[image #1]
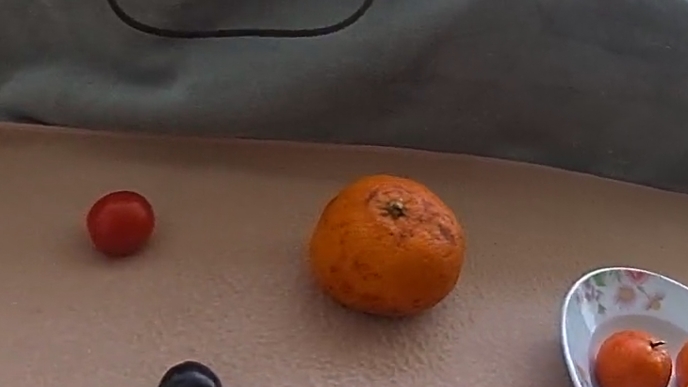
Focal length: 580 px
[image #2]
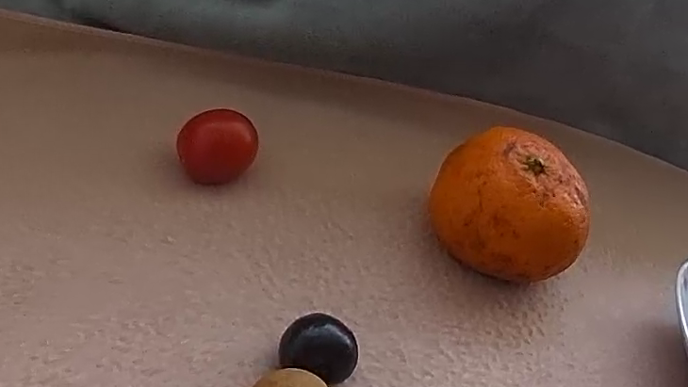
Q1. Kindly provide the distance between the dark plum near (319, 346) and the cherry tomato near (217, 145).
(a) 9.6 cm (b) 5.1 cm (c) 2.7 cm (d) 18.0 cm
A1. a

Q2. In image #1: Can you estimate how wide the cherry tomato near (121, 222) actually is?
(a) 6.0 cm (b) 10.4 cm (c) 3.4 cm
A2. c

